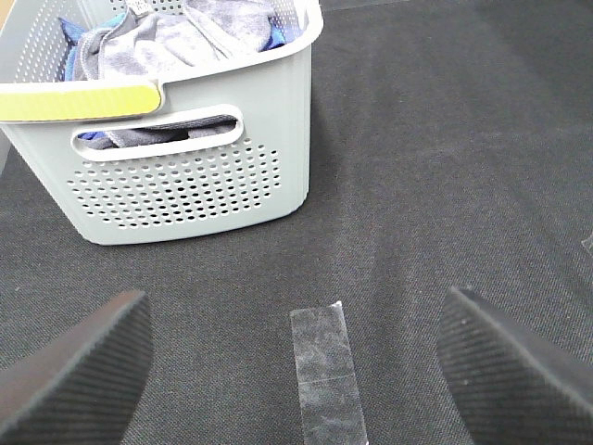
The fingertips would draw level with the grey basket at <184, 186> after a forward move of 26 cm.
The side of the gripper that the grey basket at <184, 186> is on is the left.
